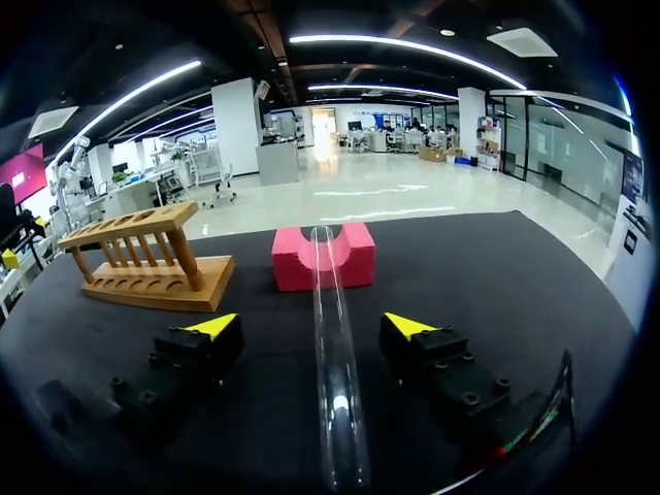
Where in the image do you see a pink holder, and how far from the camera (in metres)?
[293,260], 0.162 metres

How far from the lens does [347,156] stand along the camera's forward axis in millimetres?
5236

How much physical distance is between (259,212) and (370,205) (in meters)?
1.357

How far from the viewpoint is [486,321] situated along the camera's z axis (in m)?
0.120

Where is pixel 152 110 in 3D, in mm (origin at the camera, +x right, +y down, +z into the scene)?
(-4322, -3394, 3707)

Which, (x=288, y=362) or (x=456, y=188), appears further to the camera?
(x=456, y=188)

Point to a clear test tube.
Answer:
(334, 371)

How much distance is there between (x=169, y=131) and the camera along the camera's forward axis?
479.6cm

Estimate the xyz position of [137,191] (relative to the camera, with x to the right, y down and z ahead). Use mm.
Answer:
(-3085, -840, 2742)

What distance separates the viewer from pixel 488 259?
185mm

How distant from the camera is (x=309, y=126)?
5.419m

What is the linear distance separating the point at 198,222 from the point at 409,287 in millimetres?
2878

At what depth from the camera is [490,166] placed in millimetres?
4012

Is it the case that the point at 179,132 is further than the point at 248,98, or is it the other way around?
the point at 179,132

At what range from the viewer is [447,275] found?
0.174 m

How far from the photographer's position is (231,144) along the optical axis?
4.334 m

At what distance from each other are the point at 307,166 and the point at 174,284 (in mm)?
4697

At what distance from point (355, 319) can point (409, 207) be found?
2608mm

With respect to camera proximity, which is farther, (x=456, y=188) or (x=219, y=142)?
(x=219, y=142)
